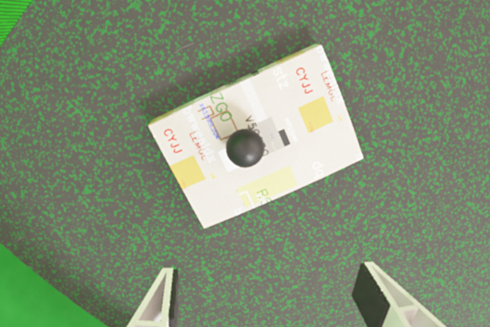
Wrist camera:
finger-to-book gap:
279 millimeters.
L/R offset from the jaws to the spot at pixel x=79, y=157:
170 millimeters left.
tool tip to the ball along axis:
233 millimeters.
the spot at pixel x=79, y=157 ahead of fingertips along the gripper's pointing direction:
303 millimeters.
